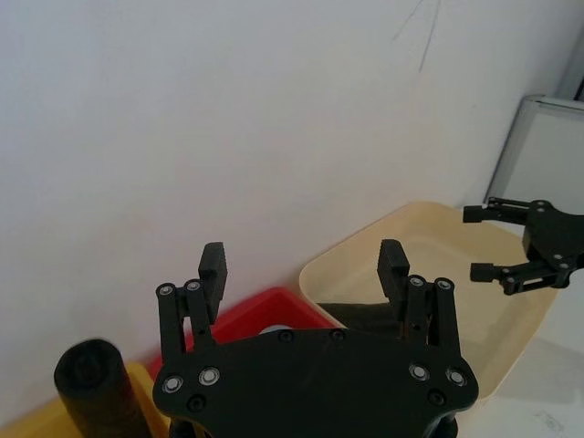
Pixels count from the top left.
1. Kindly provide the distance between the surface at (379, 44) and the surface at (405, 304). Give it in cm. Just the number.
35.0
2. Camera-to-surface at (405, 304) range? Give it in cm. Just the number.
14.8
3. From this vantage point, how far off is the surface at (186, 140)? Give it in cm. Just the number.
29.4
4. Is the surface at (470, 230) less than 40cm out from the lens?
nope
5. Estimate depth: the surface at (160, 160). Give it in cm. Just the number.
28.5
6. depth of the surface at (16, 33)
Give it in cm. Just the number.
19.5
